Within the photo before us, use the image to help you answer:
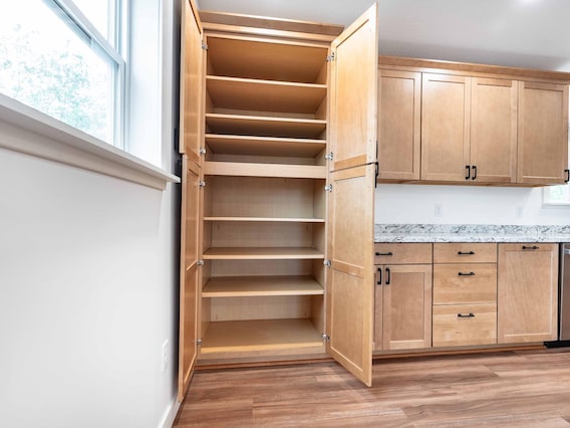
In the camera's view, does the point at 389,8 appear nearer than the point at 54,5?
No

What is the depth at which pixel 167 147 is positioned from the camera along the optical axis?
54.7 inches

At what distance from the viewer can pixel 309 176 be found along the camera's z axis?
6.97 feet

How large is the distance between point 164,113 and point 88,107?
37cm

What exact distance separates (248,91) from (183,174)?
1.03 meters

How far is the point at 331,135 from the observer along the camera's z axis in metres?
2.05

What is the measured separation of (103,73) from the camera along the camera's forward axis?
113cm

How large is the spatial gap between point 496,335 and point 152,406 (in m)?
2.39

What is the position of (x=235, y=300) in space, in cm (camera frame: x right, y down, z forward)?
(-43, 75, 255)

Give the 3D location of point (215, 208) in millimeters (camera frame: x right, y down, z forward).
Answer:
(-600, -48, 2558)

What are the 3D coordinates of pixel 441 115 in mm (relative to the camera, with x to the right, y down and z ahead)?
(1314, -830, 2380)

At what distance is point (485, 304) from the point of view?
2.17 m

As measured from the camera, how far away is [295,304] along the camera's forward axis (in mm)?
2604

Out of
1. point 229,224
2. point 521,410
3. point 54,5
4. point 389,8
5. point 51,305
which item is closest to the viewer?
point 51,305

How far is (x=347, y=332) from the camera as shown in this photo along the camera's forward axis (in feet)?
6.14

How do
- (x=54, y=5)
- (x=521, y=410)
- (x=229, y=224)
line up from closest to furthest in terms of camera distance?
1. (x=54, y=5)
2. (x=521, y=410)
3. (x=229, y=224)

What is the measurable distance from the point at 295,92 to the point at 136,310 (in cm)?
179

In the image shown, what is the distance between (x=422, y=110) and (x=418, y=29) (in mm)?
601

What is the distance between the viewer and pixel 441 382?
1827 mm

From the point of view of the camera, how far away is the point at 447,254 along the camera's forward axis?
214 cm

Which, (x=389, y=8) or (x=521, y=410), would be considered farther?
(x=389, y=8)

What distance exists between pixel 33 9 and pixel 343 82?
1.61m

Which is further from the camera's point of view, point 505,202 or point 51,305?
point 505,202
